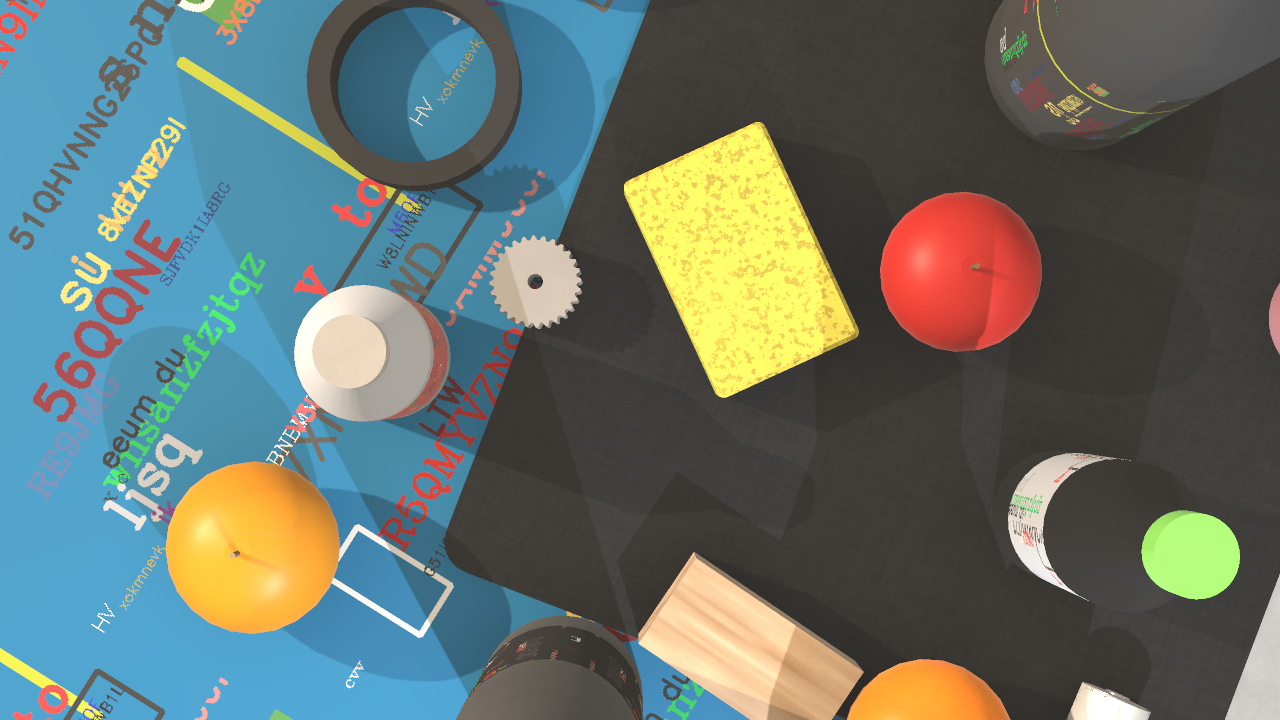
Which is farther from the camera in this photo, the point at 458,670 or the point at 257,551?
the point at 458,670

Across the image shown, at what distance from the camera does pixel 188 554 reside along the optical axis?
0.852 meters

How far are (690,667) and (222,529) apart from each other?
0.215 metres

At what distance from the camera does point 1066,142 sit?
0.898m

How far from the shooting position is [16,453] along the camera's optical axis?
91.8cm

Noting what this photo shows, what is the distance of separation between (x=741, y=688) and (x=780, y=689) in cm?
1.7

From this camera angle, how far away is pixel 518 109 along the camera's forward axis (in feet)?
2.994

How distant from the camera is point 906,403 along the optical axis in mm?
916

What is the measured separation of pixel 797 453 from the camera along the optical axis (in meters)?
0.915

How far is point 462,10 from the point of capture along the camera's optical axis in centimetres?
89.7

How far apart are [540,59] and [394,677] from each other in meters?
0.298

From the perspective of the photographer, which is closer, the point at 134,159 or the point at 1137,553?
the point at 1137,553

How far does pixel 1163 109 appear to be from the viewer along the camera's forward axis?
0.785 metres

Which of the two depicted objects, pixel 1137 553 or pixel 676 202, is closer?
pixel 1137 553

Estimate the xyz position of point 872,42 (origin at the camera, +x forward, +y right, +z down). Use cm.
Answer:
(91.8, 10.9, -14.9)

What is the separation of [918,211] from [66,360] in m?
0.401

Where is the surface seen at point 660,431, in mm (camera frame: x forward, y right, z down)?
(915, 10, 33)
